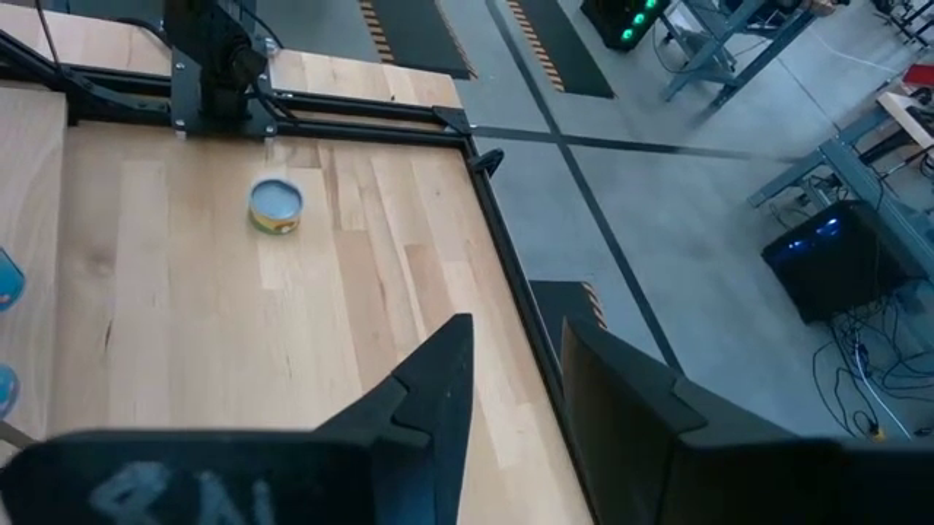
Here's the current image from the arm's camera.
the can near [278, 203] aperture needed: 5.9 cm
the can near [278, 203] camera range: 58.2 cm
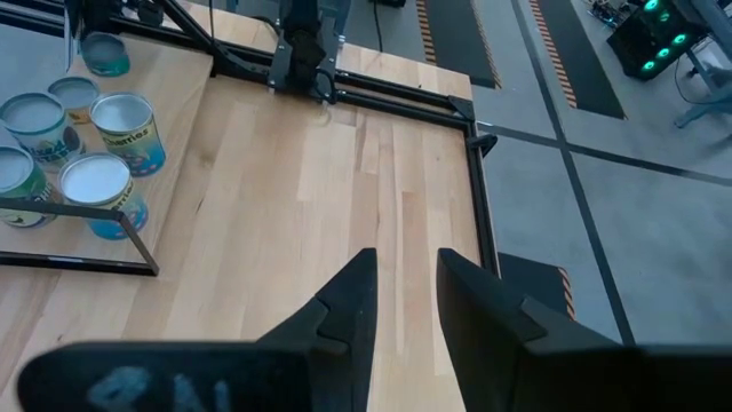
the can near [120, 110] camera range: 46.3 cm
